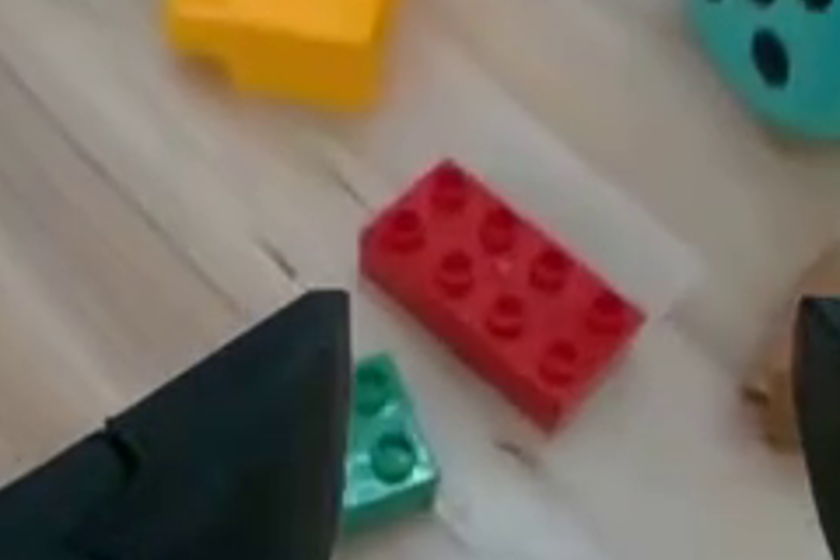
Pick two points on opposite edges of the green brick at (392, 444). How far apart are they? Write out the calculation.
Actual size ~ 3.3 cm
Edges: (392, 365), (392, 519)
Size in pixels = 519 - 365 = 154 px
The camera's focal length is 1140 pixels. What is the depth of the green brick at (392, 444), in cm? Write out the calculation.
Depth = focal length * actual size / size in pixels = 1140 * 3.3 / 154 = 24.4 cm
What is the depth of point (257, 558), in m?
0.075
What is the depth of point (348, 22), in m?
0.296
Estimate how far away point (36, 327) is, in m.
0.274
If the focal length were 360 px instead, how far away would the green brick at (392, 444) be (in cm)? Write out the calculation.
Depth = focal length * actual size / size in pixels = 360 * 3.3 / 154 = 7.7 cm
